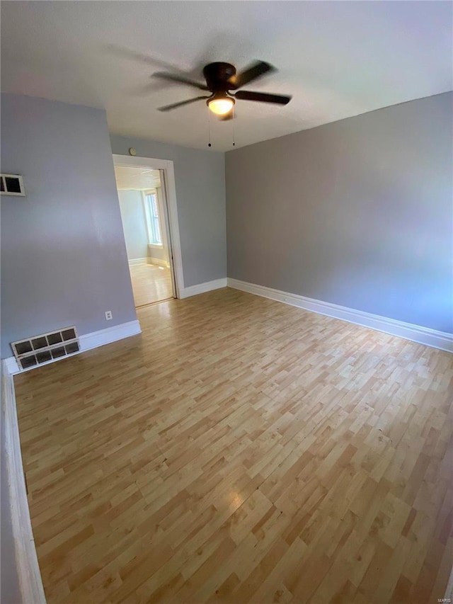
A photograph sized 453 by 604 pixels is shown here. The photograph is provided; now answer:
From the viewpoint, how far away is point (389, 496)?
53.0 inches

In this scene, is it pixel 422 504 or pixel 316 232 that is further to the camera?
pixel 316 232

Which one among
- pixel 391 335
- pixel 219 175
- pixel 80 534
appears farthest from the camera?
pixel 219 175

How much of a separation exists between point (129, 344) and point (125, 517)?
1962mm

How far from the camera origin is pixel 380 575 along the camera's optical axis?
41.5 inches

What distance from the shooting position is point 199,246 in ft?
15.0

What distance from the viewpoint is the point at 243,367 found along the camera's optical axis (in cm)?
249

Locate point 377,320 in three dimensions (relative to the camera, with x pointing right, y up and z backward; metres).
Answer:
(1.91, -0.23, -3.14)

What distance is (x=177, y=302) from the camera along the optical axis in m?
4.40

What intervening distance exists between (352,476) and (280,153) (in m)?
3.89

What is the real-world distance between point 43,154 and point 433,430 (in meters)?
3.94

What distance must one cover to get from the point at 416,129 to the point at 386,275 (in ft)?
4.86

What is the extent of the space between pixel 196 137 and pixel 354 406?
148 inches

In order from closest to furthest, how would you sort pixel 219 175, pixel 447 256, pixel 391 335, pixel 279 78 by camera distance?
pixel 279 78 < pixel 447 256 < pixel 391 335 < pixel 219 175

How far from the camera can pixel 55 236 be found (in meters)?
2.51

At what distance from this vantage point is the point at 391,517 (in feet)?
4.11

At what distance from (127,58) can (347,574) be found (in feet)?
10.1

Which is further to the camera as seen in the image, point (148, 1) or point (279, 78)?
point (279, 78)

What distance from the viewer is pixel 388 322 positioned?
10.0ft

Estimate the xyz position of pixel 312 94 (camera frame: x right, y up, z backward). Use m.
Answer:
(0.79, 1.91, -2.29)

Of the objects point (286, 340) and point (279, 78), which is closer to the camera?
point (279, 78)

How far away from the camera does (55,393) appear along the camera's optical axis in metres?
2.22

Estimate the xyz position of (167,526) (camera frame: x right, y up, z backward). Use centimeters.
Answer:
(-29, -112, -124)
